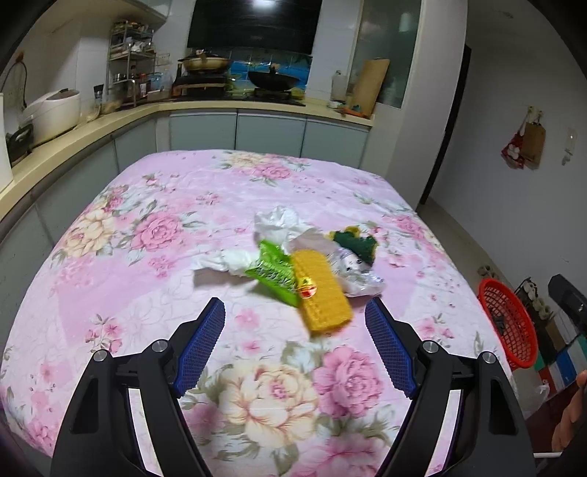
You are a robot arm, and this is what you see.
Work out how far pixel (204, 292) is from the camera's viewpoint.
21.3 cm
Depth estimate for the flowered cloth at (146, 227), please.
26.7 cm
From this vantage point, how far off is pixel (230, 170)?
43.3 cm
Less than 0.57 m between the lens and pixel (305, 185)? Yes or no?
yes
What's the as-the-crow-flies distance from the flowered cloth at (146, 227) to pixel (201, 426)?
25.7 cm
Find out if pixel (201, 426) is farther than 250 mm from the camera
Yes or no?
no
